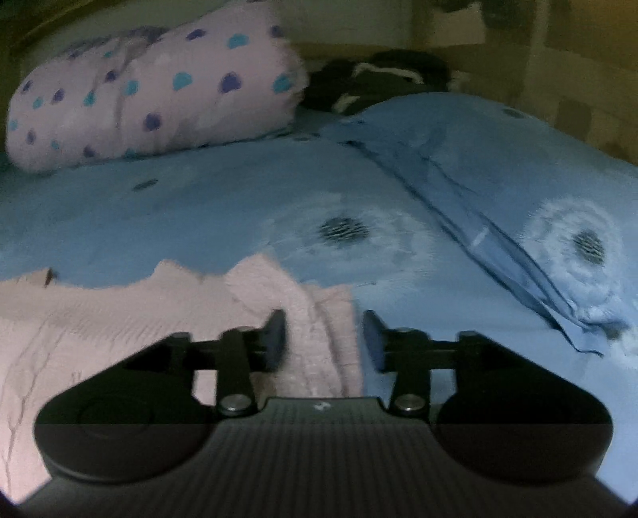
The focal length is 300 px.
| the surface at (213, 167) distance from viewpoint (inches) | 18.7 |
| the surface at (387, 260) depth value (inches) | 10.0 |
| the surface at (118, 125) camera distance (inches) | 18.8 |
